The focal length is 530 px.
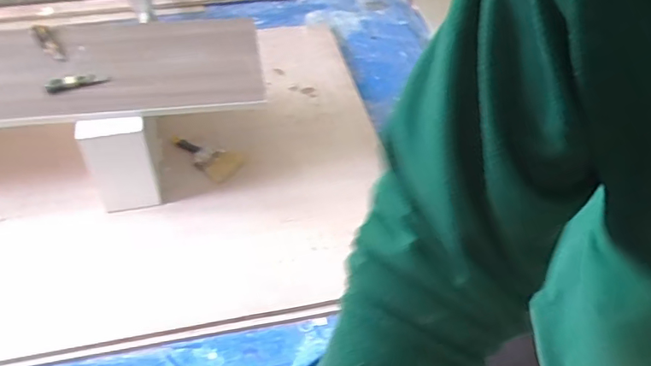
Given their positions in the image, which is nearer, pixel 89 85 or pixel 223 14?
pixel 89 85

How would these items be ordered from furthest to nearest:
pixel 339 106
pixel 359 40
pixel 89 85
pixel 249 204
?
pixel 359 40 → pixel 339 106 → pixel 249 204 → pixel 89 85

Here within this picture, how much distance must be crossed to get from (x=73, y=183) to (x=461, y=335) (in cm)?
140.4

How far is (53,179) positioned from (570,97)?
1.552 m

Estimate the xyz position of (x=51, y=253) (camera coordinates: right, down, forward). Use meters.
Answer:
(-0.690, 0.178, 1.348)

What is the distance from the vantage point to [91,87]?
1298 millimetres

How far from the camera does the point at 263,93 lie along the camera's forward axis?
54.60 inches

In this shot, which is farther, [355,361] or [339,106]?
[339,106]

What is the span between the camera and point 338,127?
1.639 meters

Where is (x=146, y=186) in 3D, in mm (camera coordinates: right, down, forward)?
(-458, 10, 1369)

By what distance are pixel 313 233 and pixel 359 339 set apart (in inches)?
43.89

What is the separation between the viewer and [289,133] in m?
1.606

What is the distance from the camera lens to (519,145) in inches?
9.21

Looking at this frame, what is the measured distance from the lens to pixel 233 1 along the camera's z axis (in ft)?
6.888

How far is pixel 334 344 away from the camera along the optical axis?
0.986 feet

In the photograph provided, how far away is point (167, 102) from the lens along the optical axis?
4.260ft

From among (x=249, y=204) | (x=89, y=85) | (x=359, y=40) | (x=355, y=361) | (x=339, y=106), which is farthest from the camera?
(x=359, y=40)

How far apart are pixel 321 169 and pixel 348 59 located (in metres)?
0.592

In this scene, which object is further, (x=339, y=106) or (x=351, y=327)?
(x=339, y=106)

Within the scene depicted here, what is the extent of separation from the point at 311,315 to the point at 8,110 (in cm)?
83.4

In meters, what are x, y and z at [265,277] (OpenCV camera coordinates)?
(-0.150, 0.235, 1.329)

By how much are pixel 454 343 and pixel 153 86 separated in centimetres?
119.4

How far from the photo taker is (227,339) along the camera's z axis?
1.225 meters
